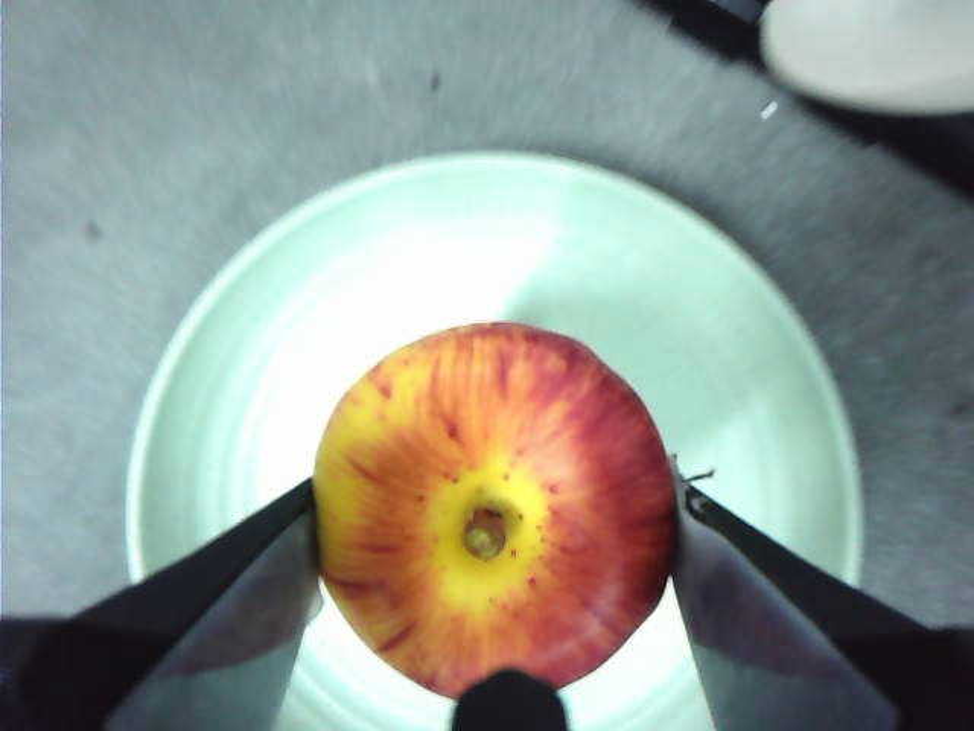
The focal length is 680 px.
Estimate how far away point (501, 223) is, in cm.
20.5
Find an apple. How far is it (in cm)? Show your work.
Location: (495, 498)
Endpoints: (318, 524), (672, 491)
Size in the image = √((672 - 318)² + (524 - 491)²) = 356 px
Actual size ≈ 6.0 cm
Distance from the camera = focal length × actual size / size in the image = 680 × 6.0 / 356 = 11.5 cm
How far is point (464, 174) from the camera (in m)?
0.197
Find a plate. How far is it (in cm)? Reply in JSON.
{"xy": [420, 247], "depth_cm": 20.7}
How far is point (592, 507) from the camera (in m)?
0.109
